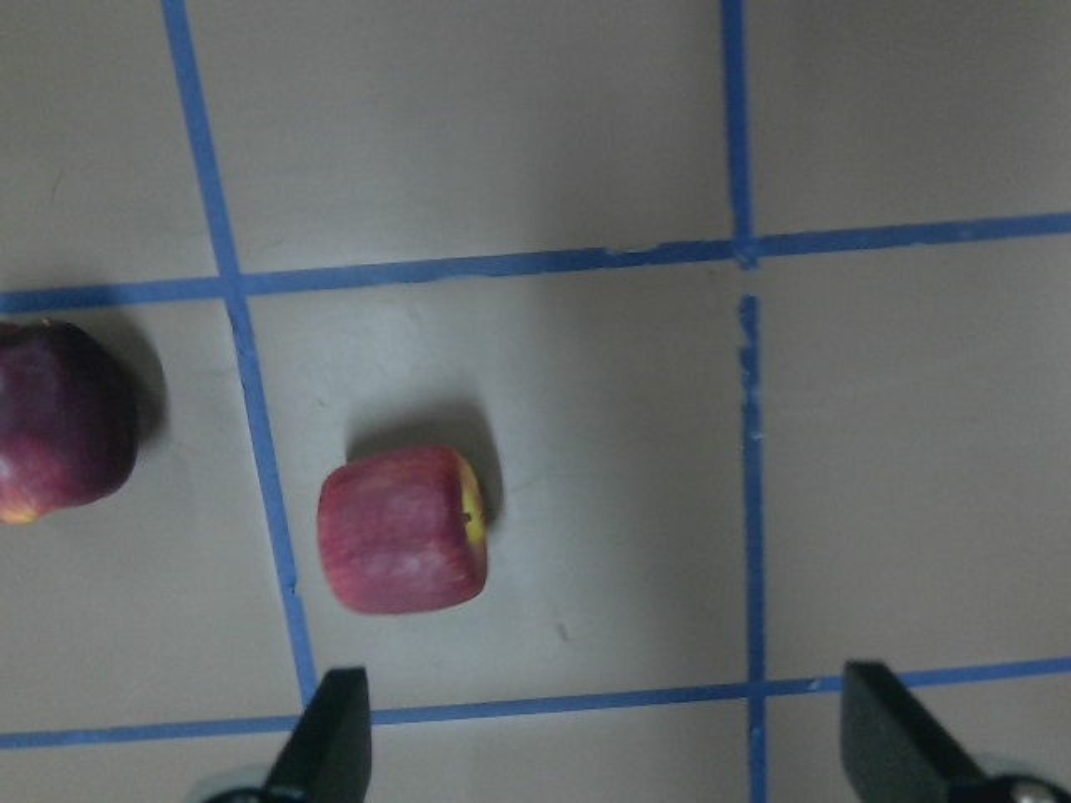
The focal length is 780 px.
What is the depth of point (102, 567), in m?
0.397
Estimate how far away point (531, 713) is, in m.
0.429
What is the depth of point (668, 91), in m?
0.340
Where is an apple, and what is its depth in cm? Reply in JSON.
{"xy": [399, 517], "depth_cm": 32.8}
